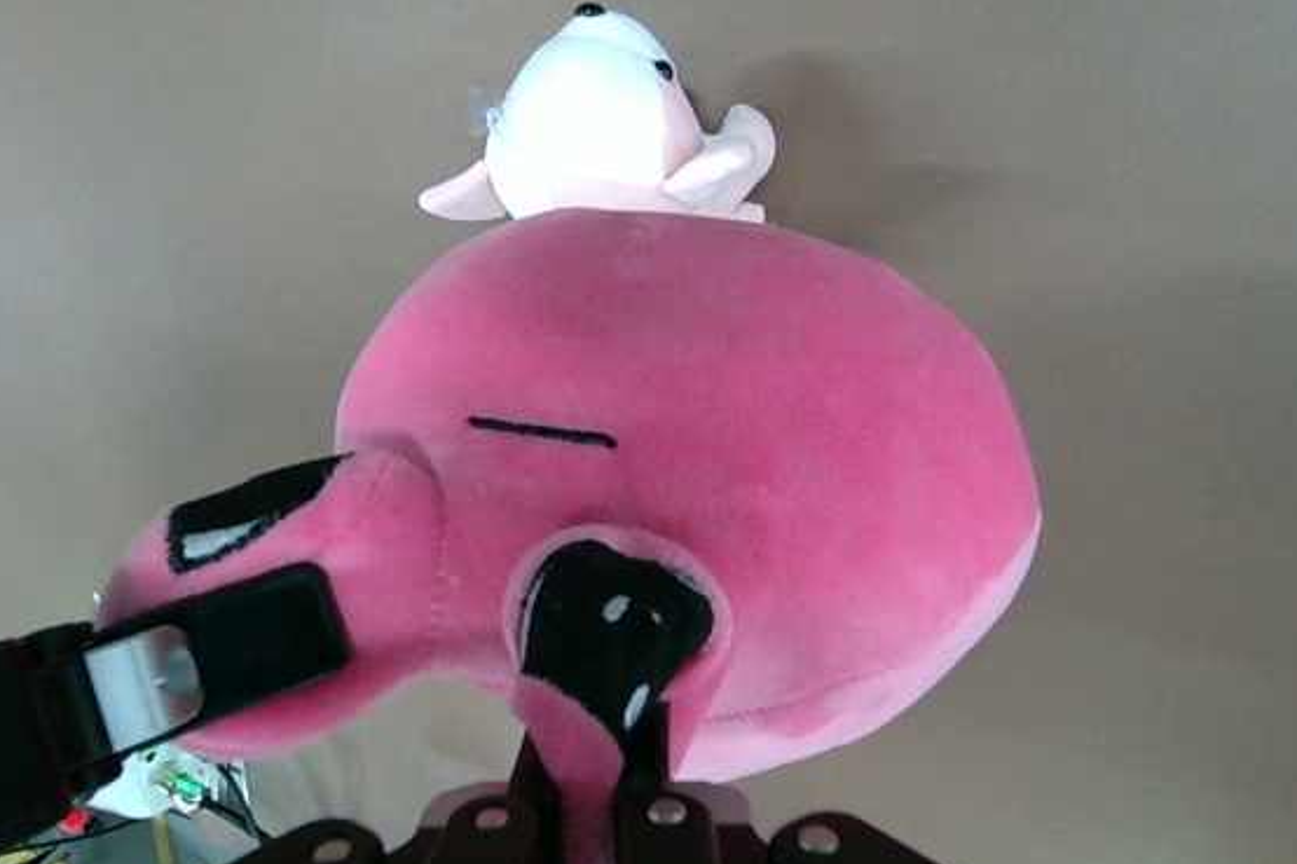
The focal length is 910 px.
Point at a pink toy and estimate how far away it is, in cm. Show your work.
Position in the image: (726, 432)
Endpoints: (382, 326), (784, 761)
Size in pixels = √((784 - 382)² + (761 - 326)²) = 592 px
True size ≈ 11.8 cm
Distance from the camera = focal length × true size / size in pixels = 910 × 11.8 / 592 = 18.1 cm
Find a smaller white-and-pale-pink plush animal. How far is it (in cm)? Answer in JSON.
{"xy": [595, 127], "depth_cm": 40.0}
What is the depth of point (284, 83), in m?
0.665
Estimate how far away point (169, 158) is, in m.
0.737
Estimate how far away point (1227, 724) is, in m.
0.522
